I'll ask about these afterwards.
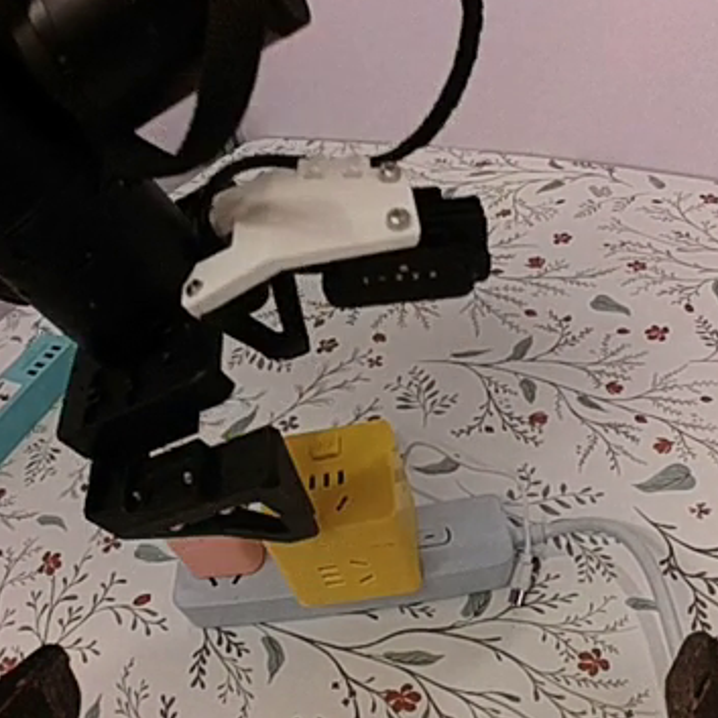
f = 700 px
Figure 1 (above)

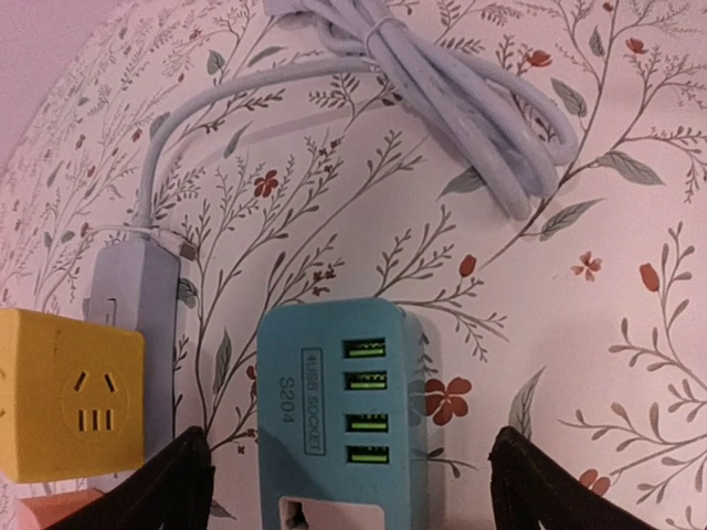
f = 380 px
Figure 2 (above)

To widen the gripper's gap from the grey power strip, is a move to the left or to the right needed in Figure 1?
left
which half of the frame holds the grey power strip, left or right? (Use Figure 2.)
left
